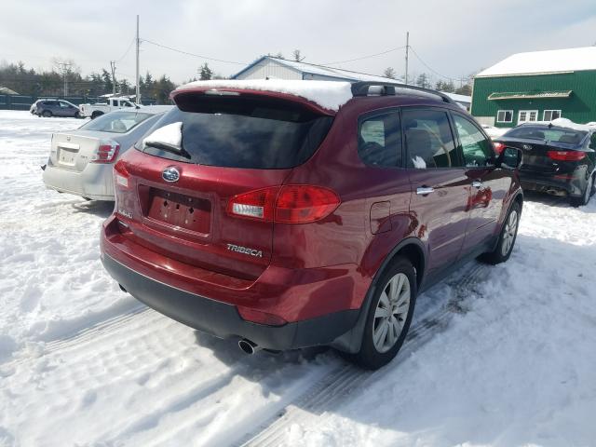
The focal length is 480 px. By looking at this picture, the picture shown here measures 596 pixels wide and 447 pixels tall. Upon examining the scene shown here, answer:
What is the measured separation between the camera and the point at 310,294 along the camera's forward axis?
2.50 metres

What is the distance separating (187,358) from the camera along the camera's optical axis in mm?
3199

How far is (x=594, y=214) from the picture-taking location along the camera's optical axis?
8.50 meters

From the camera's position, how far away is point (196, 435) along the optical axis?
2527 millimetres

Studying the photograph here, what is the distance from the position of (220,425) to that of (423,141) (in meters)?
2.33

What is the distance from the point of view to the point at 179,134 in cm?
292

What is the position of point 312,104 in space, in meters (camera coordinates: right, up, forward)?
(0.08, 0.65, 2.64)

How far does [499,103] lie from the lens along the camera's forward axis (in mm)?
42125

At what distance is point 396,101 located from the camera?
10.8 feet

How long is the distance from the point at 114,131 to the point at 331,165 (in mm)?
5001

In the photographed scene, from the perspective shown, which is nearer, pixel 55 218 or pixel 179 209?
pixel 179 209

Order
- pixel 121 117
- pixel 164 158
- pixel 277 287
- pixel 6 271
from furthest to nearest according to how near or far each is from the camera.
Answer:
pixel 121 117
pixel 6 271
pixel 164 158
pixel 277 287

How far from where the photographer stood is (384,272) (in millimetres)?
2982

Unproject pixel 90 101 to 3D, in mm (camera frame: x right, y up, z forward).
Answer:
(-22848, 13503, 53281)

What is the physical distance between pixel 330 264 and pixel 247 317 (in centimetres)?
52

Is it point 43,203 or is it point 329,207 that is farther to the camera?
point 43,203

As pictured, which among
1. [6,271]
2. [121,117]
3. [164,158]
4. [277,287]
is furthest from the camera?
[121,117]

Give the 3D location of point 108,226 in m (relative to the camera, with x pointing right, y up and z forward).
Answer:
(-1.29, -0.02, 3.28)

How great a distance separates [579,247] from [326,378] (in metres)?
4.72

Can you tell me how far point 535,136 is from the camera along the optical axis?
30.5 ft

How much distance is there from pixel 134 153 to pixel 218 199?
3.09 feet

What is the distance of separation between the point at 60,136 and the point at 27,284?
3087 millimetres

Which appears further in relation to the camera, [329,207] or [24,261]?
[24,261]
